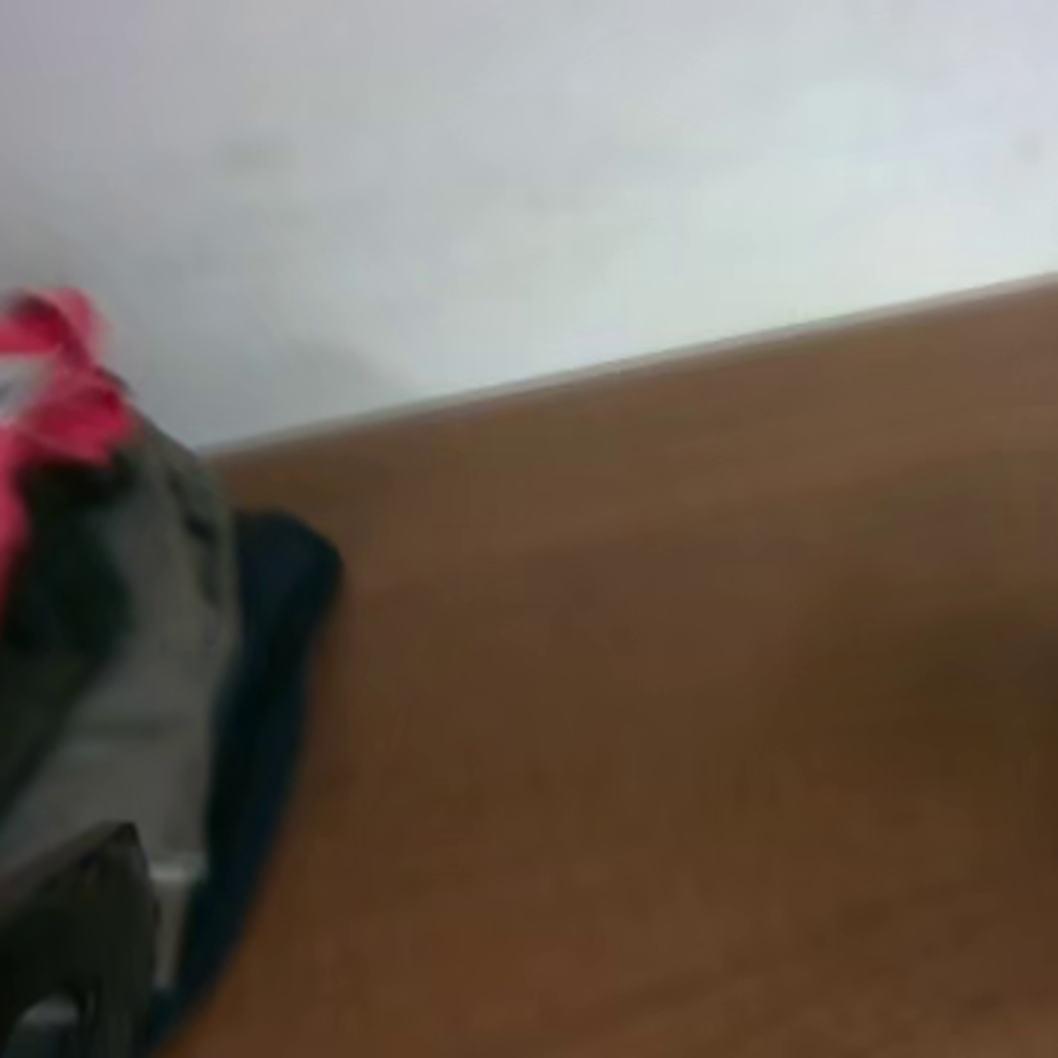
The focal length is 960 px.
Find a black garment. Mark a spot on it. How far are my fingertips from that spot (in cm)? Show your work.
Where the fingertips would meet: at (613, 868), depth ≈ 9.5 cm
Black garment: at (283, 553), depth ≈ 44.9 cm
Ahead = object depth - fingertip depth = 44.9 - 9.5 = 35.4 cm
Right of the fingertips ≈ -15.9 cm
Down from the fingertips ≈ -2.3 cm
Straight-line distance = sqrt(ahead^2 + right^2 + down^2) = sqrt(35.4^2 + (-15.9)^2 + (-2.3)^2) = 38.9 cm
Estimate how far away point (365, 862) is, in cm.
37.7
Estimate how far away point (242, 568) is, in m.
0.431
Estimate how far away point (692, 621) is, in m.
0.456
